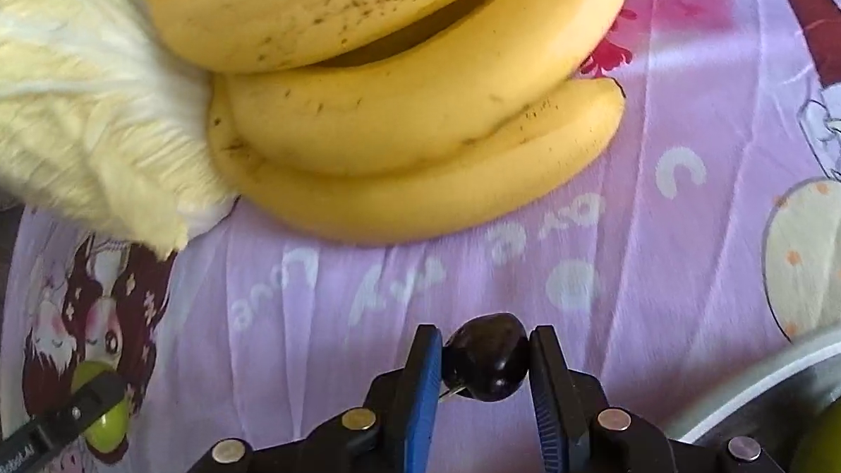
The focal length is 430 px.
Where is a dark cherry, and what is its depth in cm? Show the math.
Pixel: (485, 361)
Opposite edges: (485, 315), (485, 401)
Span in the image = 401 - 315 = 86 px
True span ≈ 2.4 cm
Depth = focal length · true span / span in the image = 430 · 2.4 / 86 = 12.0 cm
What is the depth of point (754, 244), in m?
0.131
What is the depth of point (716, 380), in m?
0.120
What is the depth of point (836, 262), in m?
0.118
